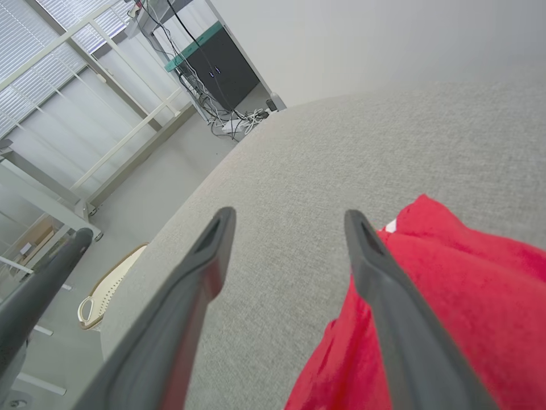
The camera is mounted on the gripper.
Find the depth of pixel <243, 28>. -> 86.2cm.
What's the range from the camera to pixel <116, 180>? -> 252.4cm.
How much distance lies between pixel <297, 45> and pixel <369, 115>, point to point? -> 57.2cm.
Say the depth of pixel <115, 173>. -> 252.2cm.
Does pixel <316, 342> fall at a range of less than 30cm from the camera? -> Yes.
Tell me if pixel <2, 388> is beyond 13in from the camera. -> No.
